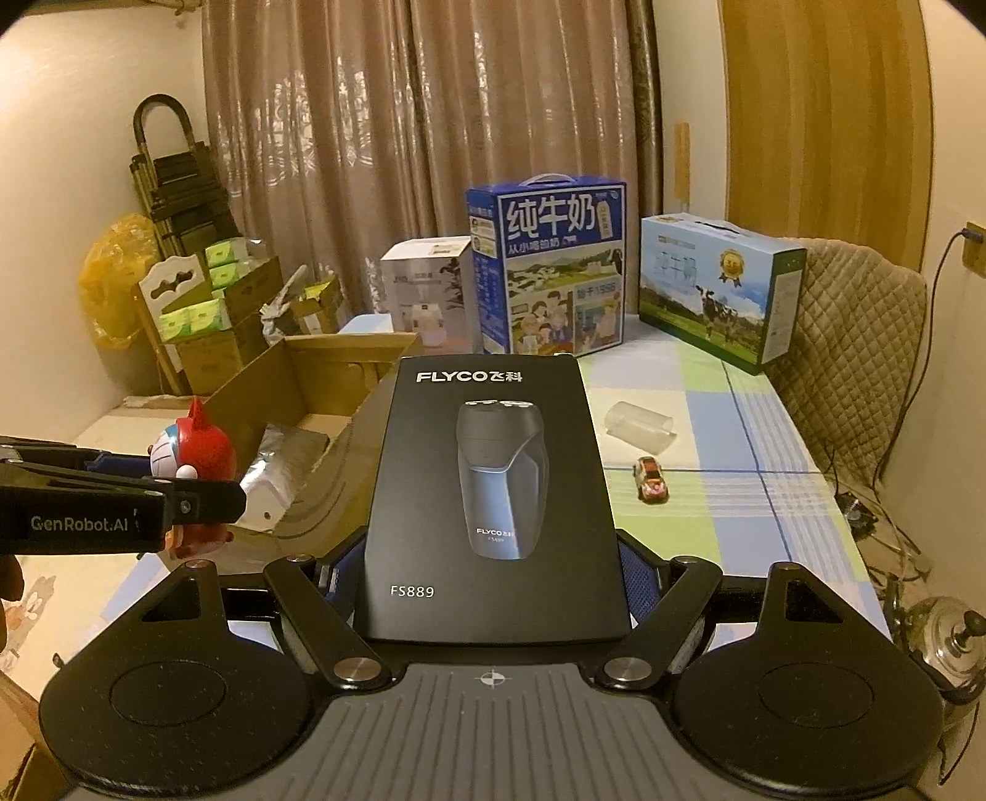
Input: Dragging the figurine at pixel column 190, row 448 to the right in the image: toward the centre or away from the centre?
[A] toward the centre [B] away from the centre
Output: [A] toward the centre
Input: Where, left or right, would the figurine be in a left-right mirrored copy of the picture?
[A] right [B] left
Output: [A] right
